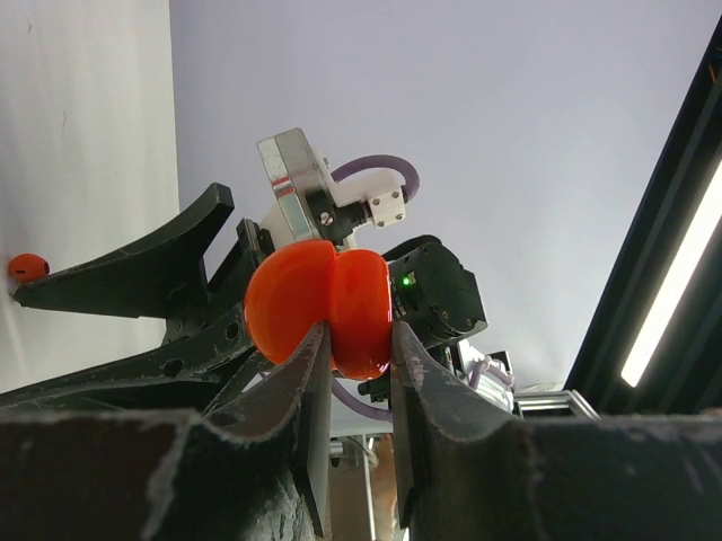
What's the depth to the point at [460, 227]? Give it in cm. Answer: The point at [460, 227] sits about 86.3 centimetres away.
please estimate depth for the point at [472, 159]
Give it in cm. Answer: I'd say 80.4 centimetres.
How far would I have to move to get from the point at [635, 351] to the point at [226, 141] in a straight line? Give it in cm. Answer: roughly 221.3 centimetres
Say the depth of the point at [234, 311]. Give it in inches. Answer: 7.6 inches.
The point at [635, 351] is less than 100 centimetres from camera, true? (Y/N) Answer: N.
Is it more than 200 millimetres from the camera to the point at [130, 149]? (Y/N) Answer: Y.
